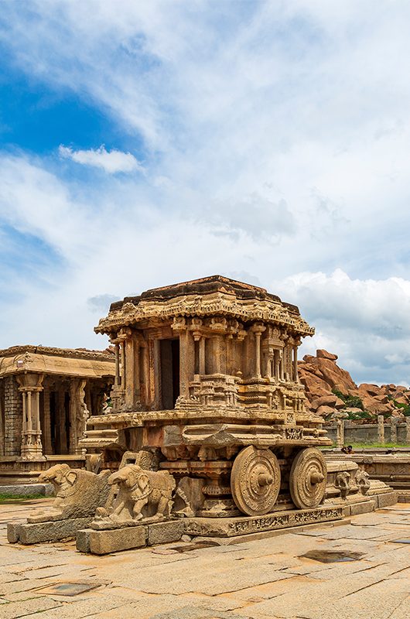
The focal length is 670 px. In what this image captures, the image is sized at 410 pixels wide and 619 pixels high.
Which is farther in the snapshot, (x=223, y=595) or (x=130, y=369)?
(x=130, y=369)

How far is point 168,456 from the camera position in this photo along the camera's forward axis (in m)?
11.7

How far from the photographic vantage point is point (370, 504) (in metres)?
14.4

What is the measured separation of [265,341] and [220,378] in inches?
73.5

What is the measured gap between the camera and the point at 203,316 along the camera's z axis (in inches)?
603

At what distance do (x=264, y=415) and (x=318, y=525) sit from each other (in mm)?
2229

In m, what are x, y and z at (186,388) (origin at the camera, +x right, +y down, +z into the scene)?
(-0.43, 1.78, 15.26)

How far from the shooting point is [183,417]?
11.8 metres

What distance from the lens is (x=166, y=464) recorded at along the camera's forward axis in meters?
11.6

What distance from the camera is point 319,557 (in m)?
8.97

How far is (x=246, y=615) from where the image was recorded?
6.12m

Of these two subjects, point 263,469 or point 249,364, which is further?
point 249,364

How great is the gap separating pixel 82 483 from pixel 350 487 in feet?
19.6

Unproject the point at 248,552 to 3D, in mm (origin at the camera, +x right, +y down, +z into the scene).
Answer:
(607, 3371, 9367)

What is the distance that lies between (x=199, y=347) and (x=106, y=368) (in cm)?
1387

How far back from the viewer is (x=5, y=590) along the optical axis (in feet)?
23.9

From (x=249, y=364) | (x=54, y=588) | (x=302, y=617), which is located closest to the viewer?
(x=302, y=617)

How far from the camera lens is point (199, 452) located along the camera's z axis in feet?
36.2

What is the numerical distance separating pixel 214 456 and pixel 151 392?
5546 mm

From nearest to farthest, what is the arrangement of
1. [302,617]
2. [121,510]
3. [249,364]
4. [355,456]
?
[302,617] → [121,510] → [249,364] → [355,456]

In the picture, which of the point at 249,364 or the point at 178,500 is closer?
the point at 178,500

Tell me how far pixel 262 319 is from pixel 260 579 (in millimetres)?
8978

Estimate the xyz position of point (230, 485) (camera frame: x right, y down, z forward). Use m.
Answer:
(0.41, 2.87, 10.98)
